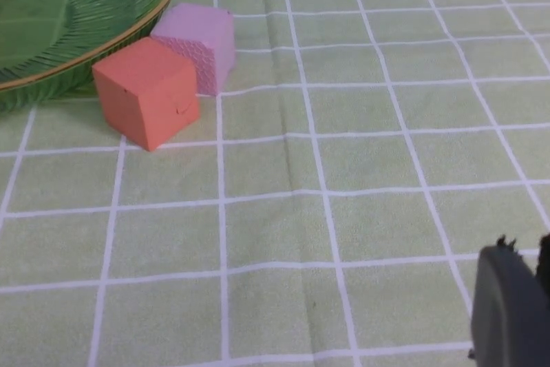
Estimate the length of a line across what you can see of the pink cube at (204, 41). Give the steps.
Physical span ≈ 4.9 cm
Edges: (174, 6), (230, 71)
Span in pixels = √((230 - 174)² + (71 - 6)²) = 86 px
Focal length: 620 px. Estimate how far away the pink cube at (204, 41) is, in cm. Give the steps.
Depth = focal length × physical span / span in pixels = 620 × 4.9 / 86 = 35.3 cm
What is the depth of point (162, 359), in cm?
24.5
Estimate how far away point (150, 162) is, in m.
0.324
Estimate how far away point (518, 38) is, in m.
0.420
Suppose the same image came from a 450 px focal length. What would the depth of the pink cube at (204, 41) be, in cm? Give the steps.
Depth = focal length × physical span / span in pixels = 450 × 4.9 / 86 = 25.6 cm
